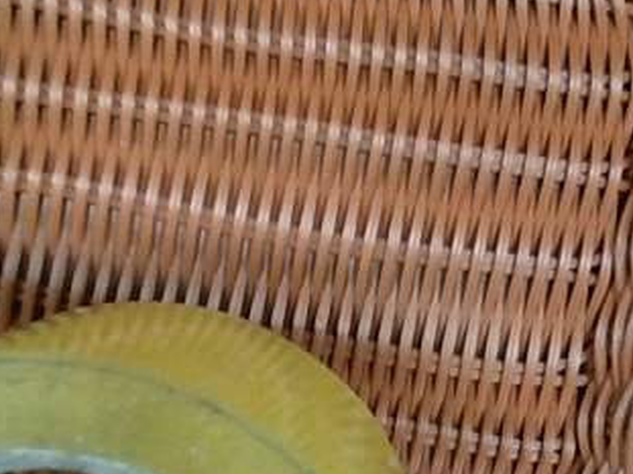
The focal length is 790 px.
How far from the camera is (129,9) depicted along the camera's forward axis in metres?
0.19

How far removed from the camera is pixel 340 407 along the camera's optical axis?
13.5 centimetres

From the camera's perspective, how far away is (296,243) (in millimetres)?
190

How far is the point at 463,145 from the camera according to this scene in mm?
188

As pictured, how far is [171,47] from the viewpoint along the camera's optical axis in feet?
0.64

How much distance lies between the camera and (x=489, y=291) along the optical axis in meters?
0.19

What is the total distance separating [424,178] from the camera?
0.623ft

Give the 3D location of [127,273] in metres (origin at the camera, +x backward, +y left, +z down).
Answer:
(-0.194, 0.044, 0.009)

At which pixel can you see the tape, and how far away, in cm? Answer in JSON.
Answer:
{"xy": [129, 416], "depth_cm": 10.5}

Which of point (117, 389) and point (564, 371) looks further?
point (564, 371)

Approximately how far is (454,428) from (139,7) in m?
0.13

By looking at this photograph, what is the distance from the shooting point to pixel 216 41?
7.58 inches

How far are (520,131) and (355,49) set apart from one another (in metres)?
0.04

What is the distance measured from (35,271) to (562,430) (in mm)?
132

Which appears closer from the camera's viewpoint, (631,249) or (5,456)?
(5,456)

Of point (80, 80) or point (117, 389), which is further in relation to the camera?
point (80, 80)

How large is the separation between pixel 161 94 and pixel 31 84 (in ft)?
0.10

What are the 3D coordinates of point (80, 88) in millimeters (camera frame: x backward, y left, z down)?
(-195, 55, -35)
